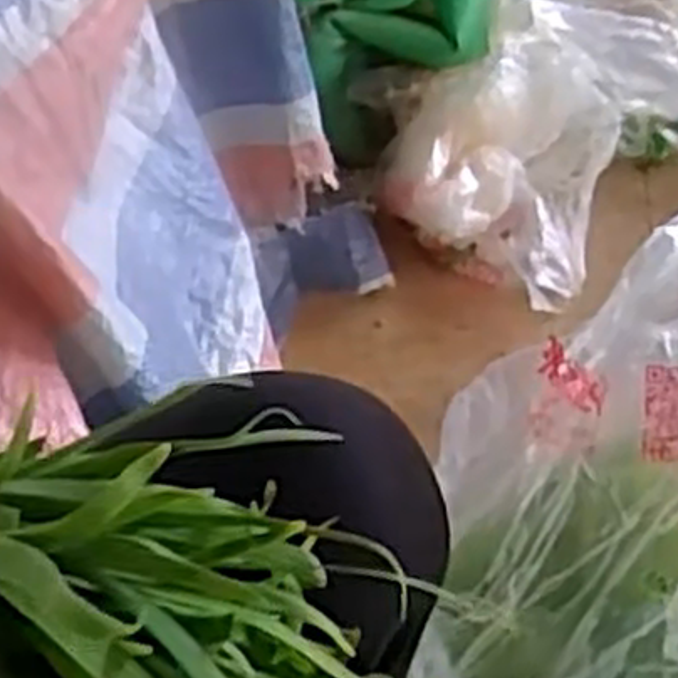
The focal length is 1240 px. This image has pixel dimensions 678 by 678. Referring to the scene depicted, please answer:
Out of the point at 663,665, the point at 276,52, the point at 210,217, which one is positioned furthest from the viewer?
the point at 276,52

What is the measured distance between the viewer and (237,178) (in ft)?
3.662

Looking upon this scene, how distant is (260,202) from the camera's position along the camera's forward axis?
113.7 cm

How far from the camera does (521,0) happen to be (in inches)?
48.40

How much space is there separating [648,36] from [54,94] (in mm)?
712

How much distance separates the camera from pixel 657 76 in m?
1.281

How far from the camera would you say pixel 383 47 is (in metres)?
1.237

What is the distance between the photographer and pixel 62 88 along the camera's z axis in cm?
76.6

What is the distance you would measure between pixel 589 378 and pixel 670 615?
0.420 feet

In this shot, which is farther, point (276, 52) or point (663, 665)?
point (276, 52)

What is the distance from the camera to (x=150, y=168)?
885 millimetres

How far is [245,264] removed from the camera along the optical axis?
3.052ft

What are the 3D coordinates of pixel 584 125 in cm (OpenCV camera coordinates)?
(24.5, -21.3, 122.0)

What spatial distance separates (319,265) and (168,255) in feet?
0.946

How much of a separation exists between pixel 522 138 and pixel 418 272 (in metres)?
0.164

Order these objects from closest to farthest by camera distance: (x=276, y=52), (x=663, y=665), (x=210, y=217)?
(x=663, y=665)
(x=210, y=217)
(x=276, y=52)

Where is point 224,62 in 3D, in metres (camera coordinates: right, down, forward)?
(-0.099, -0.239, 1.059)

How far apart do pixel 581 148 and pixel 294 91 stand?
1.085 feet

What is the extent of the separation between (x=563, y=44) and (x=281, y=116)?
33.5 cm

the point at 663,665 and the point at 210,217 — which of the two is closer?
the point at 663,665

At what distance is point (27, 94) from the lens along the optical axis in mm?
739

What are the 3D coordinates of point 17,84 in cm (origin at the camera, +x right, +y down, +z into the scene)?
(-19.1, -15.2, 73.1)
